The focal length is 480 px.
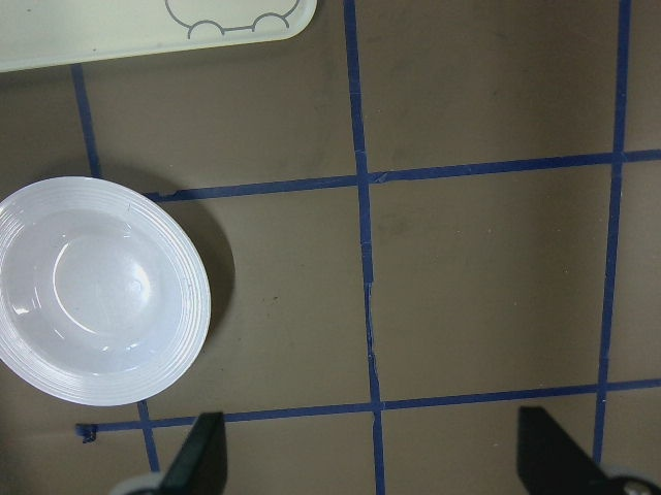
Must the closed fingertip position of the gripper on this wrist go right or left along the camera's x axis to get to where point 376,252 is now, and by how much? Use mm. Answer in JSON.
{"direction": "right", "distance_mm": 31}

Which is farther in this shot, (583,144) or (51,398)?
(51,398)

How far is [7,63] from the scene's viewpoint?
421 millimetres

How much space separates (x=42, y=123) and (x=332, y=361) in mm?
355

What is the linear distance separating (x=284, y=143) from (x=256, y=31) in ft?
0.321

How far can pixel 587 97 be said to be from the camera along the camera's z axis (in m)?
0.431

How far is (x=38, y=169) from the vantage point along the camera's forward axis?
447 mm

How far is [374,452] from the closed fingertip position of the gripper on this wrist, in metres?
0.400

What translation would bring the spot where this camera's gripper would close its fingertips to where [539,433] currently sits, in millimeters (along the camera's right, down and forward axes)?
(44, -7, -30)

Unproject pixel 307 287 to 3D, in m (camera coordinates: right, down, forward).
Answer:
(-0.025, 0.039, 0.475)

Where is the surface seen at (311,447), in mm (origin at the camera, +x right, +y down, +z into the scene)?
(-23, 217, 521)

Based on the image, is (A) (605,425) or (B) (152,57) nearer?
(B) (152,57)

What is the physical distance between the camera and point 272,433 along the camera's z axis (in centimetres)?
51.6

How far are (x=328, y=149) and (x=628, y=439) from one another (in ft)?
1.475

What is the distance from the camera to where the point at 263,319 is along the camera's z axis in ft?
1.587

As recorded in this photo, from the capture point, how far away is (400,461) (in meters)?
0.525

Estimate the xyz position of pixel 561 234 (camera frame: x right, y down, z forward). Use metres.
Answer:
(0.220, -0.012, 0.462)

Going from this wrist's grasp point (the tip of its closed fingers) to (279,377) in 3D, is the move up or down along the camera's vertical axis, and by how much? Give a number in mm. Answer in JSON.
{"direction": "down", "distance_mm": 78}

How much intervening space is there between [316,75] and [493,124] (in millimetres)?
165

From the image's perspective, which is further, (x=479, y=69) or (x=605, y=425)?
(x=605, y=425)

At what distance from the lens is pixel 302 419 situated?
0.512 meters

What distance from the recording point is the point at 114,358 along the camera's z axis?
18.71 inches

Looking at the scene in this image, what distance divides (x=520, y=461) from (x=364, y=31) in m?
0.372

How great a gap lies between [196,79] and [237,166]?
83 mm

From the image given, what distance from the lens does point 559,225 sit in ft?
1.509
